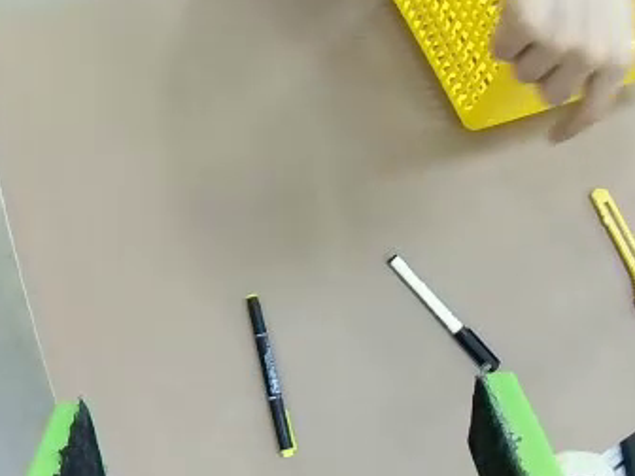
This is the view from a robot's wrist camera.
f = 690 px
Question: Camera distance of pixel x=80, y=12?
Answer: 60.7 cm

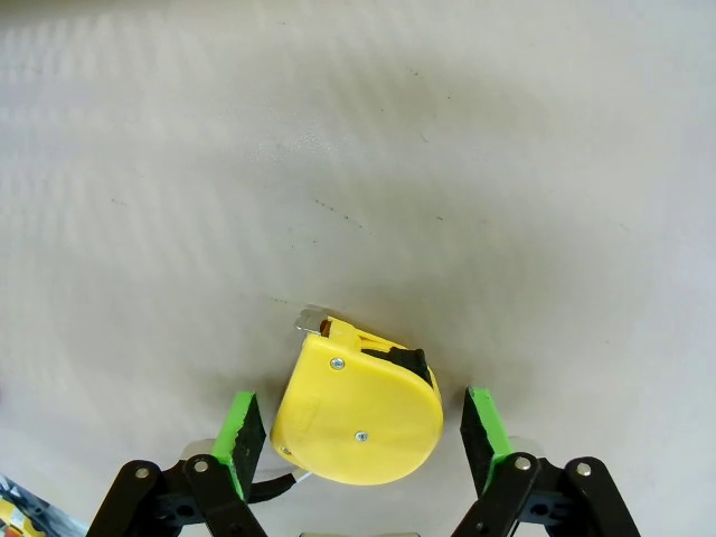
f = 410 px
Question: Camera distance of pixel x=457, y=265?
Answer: 13.2 cm

